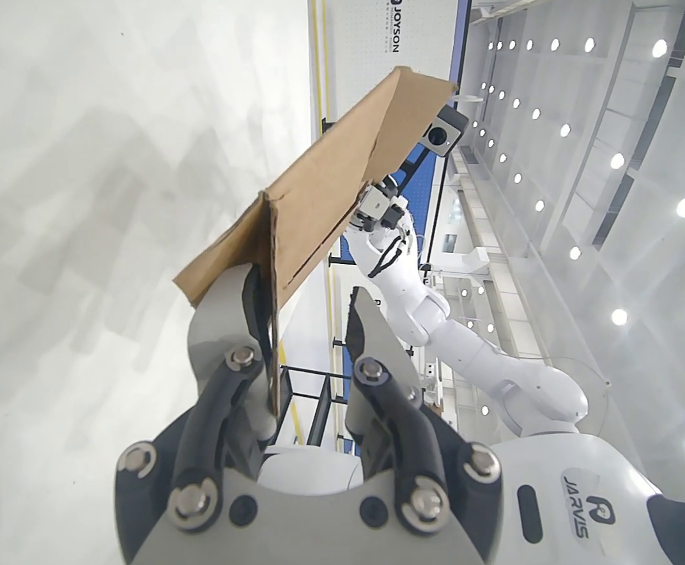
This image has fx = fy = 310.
**which one is more distant point (615, 229) or point (565, 178)**
Point (565, 178)

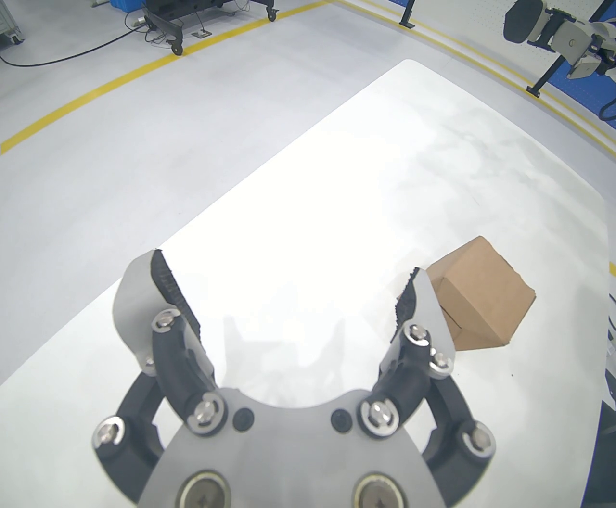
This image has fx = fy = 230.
**which one is more distant point (258, 222) or point (131, 224)**
Point (131, 224)

